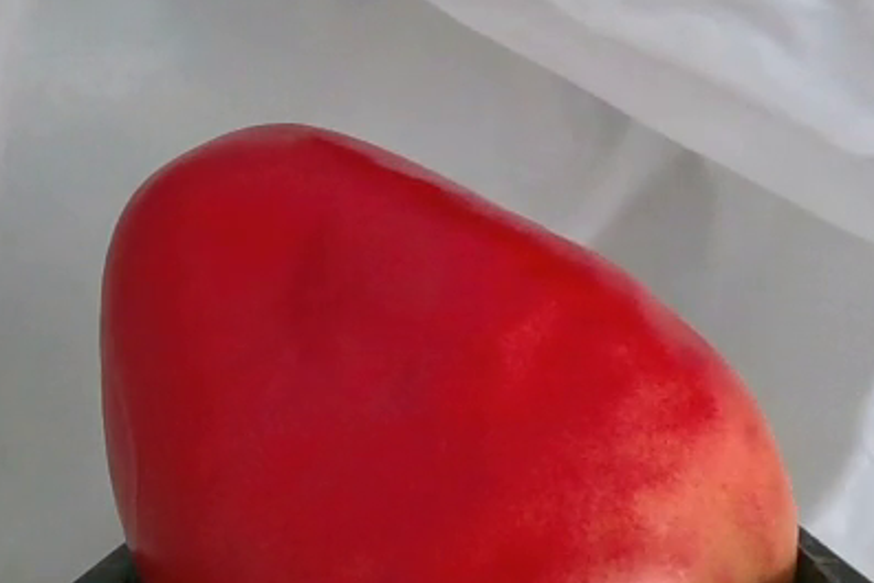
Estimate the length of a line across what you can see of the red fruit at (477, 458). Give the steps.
Actual size ≈ 6.7 cm
Opposite edges: (111, 458), (778, 458)
Apparent size = 778 - 111 = 667 px
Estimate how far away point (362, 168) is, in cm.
10.0
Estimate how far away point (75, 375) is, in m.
0.212
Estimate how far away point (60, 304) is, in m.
0.218
